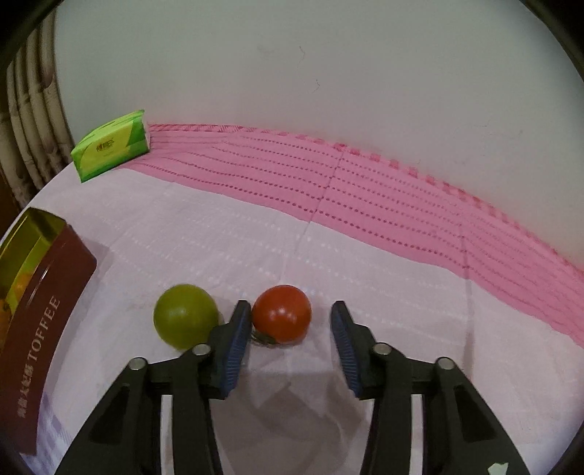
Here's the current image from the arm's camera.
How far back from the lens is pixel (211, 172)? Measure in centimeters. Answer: 22.5 centimeters
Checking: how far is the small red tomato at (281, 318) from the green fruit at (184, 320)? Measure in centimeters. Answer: 4.7 centimeters
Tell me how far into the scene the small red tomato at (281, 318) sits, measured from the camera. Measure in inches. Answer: 4.1 inches
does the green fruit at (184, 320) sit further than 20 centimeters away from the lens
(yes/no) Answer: No
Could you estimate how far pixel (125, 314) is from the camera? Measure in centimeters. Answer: 11.8 centimeters
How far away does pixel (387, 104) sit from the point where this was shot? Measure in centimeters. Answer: 20.9 centimeters
